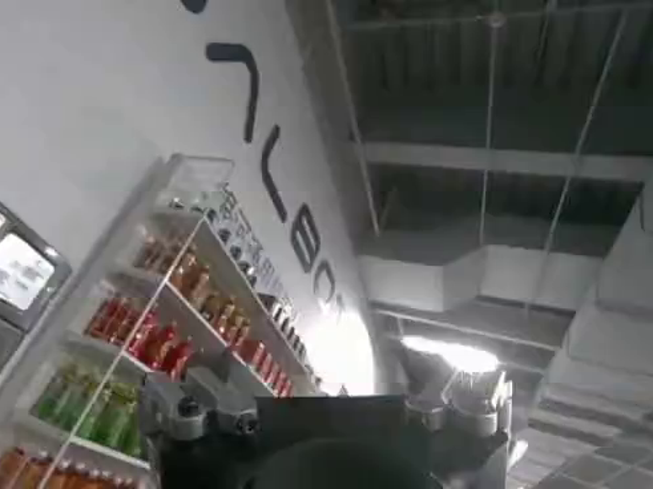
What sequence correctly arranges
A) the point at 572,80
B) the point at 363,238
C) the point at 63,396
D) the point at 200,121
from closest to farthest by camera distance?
the point at 63,396 → the point at 200,121 → the point at 572,80 → the point at 363,238

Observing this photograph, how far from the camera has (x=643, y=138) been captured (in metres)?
3.619

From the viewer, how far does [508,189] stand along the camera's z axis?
4993 mm

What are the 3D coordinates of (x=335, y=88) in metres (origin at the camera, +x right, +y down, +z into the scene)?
(0.076, -1.406, 4.010)

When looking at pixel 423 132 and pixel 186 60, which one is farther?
pixel 423 132

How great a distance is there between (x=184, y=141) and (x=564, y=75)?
11.035 ft

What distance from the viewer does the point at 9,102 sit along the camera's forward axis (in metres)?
1.385

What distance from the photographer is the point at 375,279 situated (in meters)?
6.004

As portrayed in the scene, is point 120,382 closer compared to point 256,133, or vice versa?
point 120,382

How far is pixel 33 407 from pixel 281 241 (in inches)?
86.67

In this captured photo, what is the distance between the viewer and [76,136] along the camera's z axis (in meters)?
1.642

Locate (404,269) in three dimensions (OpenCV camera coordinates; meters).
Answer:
(0.964, 0.308, 5.557)

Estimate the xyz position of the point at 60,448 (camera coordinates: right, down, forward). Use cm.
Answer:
(-92.0, 70.5, 144.0)

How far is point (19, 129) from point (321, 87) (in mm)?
2673

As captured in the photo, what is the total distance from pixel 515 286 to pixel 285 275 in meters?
3.394

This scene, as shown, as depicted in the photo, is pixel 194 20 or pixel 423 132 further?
pixel 423 132

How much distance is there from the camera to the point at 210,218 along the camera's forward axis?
1.950 metres

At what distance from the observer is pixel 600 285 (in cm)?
472.9

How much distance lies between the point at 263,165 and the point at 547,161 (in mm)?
2449

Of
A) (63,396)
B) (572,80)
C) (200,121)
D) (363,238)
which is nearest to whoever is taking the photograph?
(63,396)

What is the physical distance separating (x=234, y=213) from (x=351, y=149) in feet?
7.325

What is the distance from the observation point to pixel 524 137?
3924 mm

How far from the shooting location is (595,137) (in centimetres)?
374.8
